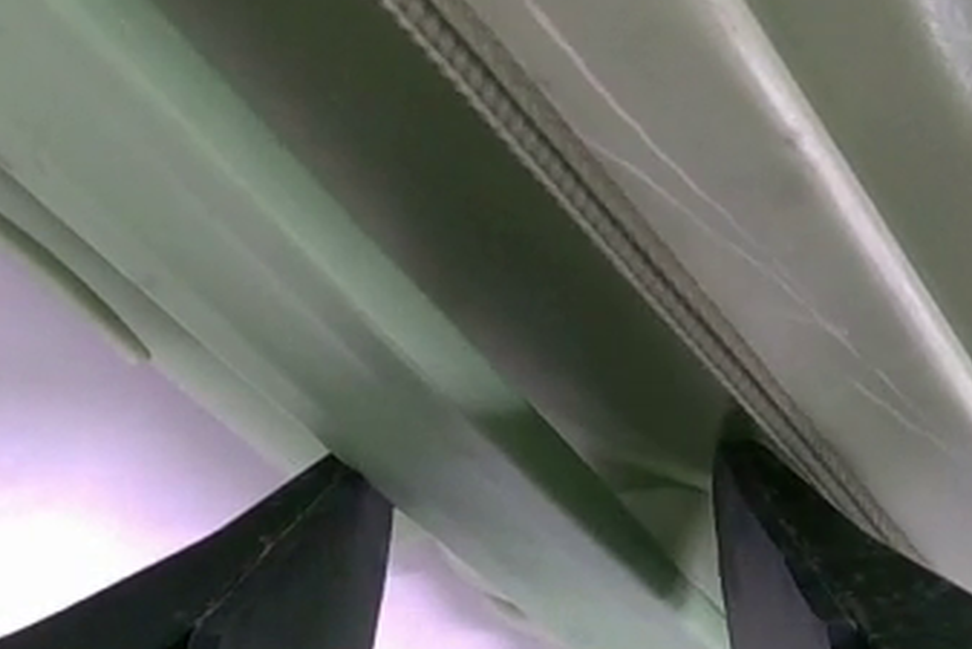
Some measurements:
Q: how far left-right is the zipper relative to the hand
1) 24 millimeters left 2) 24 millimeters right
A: 2
